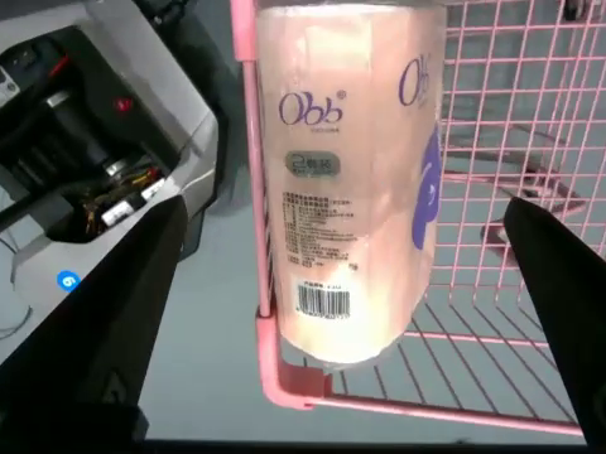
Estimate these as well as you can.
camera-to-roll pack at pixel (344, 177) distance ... 7 inches
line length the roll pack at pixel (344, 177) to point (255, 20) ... 3 inches
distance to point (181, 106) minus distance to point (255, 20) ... 19 inches
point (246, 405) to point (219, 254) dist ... 18 inches
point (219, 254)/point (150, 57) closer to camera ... point (150, 57)
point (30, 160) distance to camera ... 27 inches
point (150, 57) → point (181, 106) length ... 3 inches
